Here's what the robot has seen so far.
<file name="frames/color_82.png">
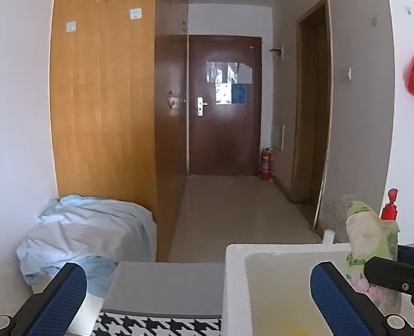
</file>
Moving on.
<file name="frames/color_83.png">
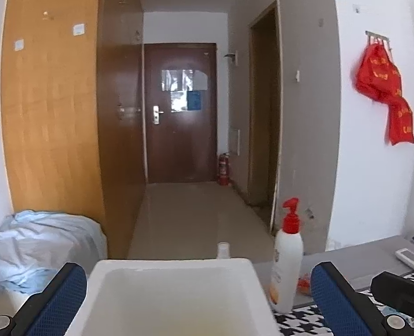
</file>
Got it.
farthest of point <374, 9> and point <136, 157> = Point <136, 157>
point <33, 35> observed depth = 3.6 feet
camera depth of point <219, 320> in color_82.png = 1.2 feet
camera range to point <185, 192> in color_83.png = 11.7 feet
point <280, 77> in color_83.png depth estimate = 6.8 feet
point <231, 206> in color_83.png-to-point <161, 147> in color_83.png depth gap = 2.6 feet
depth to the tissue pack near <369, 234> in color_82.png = 0.5 feet
